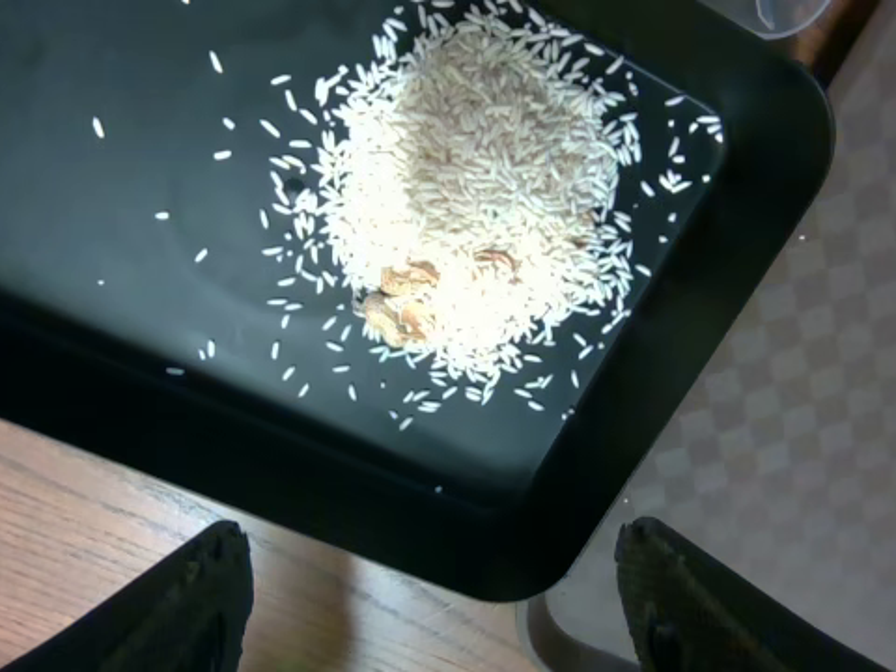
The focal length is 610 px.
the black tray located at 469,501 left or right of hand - Right
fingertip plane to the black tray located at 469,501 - 12 centimetres
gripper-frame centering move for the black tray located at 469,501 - 2 centimetres right; 9 centimetres down
